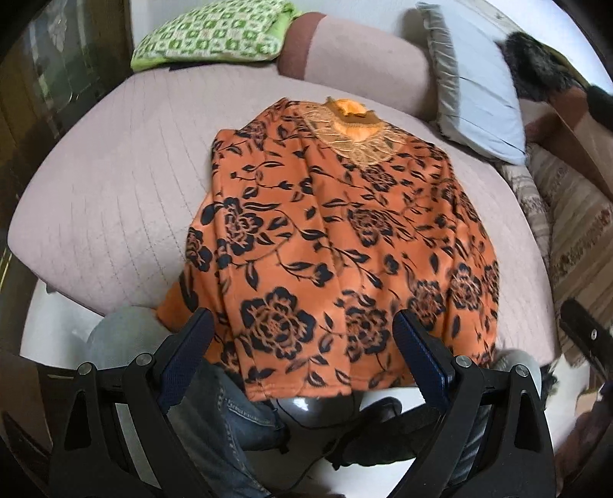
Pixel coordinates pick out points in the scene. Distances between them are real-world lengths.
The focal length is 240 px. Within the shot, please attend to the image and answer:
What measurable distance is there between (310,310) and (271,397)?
0.351 ft

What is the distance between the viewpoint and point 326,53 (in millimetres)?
512

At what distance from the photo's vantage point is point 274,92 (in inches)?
19.60

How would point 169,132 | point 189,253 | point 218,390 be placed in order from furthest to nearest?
1. point 169,132
2. point 189,253
3. point 218,390

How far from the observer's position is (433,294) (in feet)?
0.92

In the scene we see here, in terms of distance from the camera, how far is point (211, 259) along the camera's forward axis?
25.7cm

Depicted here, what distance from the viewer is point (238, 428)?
0.824ft

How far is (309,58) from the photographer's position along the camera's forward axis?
529 mm

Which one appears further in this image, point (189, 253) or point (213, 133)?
point (213, 133)

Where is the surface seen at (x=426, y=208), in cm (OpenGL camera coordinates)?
(21.0, 7.2, -35.8)

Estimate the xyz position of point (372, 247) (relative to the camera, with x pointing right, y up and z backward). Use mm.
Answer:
(87, 5, -289)

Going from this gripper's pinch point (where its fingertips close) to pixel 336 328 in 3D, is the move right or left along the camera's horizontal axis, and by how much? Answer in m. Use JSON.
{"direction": "right", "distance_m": 0.036}

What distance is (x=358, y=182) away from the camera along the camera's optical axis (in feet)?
1.21

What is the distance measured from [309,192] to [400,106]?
1.787ft

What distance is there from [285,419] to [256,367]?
1.505ft

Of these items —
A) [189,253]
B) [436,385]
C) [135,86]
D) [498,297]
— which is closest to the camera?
[436,385]

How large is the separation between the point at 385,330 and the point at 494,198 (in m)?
0.52

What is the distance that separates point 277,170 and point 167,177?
17.5cm

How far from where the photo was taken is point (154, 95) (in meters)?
0.43

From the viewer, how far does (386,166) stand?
16.12 inches

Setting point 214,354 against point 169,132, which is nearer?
point 214,354

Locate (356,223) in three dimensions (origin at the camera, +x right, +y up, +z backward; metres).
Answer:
(0.072, 0.036, -0.309)

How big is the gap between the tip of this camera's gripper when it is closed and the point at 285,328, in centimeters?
11.1

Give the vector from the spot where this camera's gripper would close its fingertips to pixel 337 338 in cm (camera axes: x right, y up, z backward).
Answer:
(3.7, -5.8, -10.9)

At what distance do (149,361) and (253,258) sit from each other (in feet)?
0.65

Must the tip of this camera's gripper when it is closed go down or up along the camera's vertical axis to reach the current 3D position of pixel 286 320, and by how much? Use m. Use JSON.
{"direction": "down", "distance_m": 0.036}

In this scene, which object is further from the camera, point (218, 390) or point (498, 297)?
point (498, 297)
